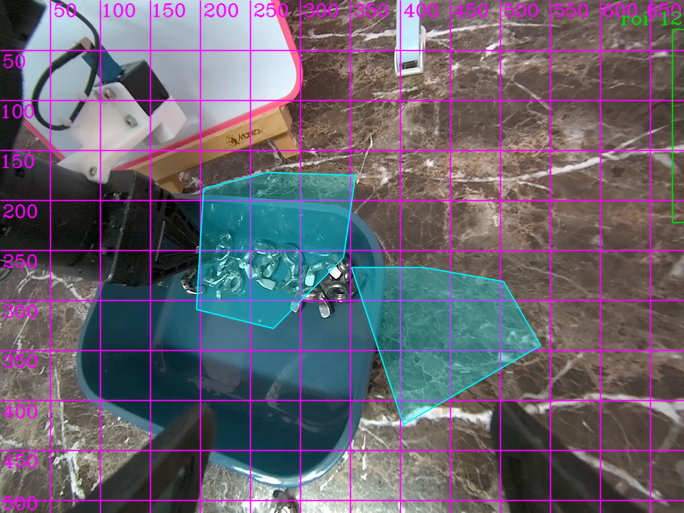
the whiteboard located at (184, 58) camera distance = 25.1 centimetres.
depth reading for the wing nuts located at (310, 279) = 25.9 centimetres.
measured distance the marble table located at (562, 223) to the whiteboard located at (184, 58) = 33.7 centimetres.
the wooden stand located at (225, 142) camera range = 28.0 centimetres.
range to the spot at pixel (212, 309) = 28.8 centimetres.
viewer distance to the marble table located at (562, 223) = 21.8 centimetres.
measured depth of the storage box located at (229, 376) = 25.8 centimetres.
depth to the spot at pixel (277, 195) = 31.1 centimetres.
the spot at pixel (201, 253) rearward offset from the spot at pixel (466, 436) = 5.8 centimetres.
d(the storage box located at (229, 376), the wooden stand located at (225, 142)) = 20.4 centimetres.
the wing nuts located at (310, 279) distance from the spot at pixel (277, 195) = 10.5 centimetres.
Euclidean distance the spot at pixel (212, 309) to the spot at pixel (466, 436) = 24.3 centimetres.
